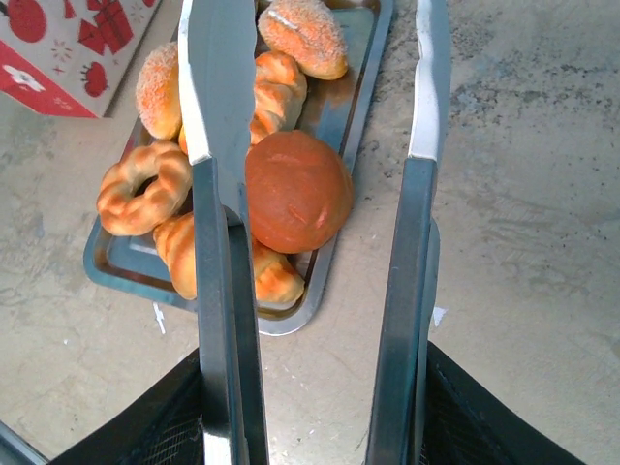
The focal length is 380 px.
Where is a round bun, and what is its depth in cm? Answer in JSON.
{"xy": [297, 179], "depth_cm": 27.0}
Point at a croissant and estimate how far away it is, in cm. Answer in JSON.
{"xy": [278, 285], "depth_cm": 29.2}
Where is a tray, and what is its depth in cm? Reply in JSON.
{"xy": [123, 263], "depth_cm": 37.8}
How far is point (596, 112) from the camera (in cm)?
27.9
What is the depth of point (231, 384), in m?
0.082
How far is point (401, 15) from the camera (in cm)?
36.5
